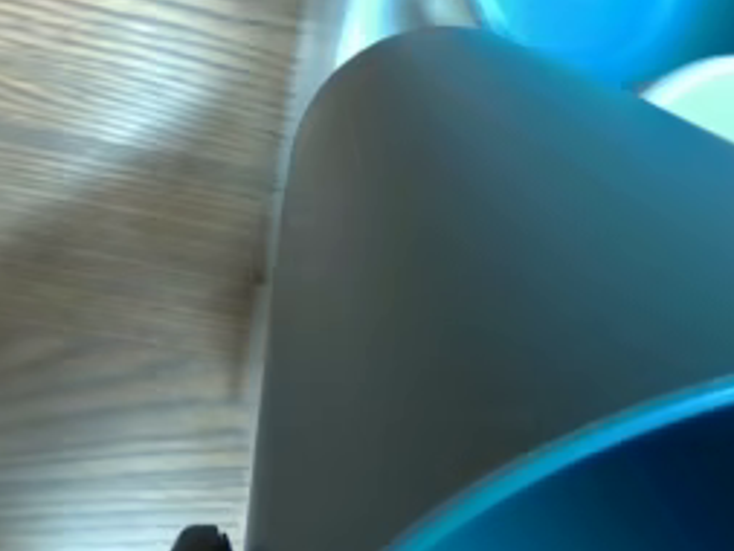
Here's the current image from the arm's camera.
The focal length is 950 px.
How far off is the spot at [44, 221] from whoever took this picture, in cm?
40.7
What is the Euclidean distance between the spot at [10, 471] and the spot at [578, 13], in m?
0.331
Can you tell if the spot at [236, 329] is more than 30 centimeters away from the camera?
Yep
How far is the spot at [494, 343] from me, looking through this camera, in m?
0.077
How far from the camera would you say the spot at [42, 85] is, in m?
0.401
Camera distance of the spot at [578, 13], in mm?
437
